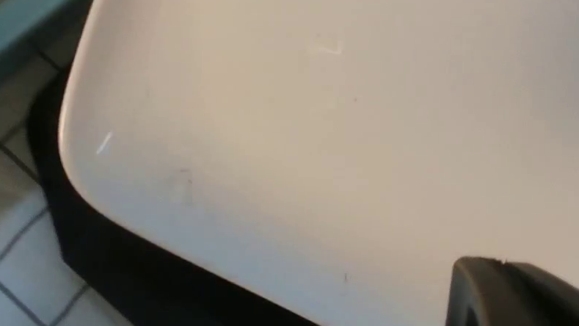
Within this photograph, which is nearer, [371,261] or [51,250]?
[371,261]

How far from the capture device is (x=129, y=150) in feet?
0.71

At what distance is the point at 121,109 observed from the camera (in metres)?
0.21

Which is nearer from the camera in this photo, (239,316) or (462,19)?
(462,19)

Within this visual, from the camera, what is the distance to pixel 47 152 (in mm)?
312

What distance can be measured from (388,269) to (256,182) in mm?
55

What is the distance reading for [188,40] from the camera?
215 millimetres

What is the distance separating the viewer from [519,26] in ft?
0.68

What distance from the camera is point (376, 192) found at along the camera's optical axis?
228 millimetres

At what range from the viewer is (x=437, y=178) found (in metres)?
0.23

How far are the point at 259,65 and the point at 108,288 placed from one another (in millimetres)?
134

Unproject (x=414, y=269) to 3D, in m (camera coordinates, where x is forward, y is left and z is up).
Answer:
(0.234, -0.043, -0.037)

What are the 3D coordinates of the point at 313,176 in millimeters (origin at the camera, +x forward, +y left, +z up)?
(224, -8, -5)

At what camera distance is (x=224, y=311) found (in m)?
0.29

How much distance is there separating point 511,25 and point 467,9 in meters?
0.01

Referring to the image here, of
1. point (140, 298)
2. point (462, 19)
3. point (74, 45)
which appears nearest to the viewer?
point (462, 19)

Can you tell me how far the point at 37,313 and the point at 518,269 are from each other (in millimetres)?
247

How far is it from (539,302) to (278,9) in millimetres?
135

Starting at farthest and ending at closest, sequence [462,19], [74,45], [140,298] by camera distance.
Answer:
[74,45], [140,298], [462,19]

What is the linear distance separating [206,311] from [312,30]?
0.457ft

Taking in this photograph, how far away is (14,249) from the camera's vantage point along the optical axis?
0.30 m

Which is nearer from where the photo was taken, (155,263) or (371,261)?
(371,261)

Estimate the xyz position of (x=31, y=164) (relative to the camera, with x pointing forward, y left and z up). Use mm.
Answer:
(315, 124, -1)
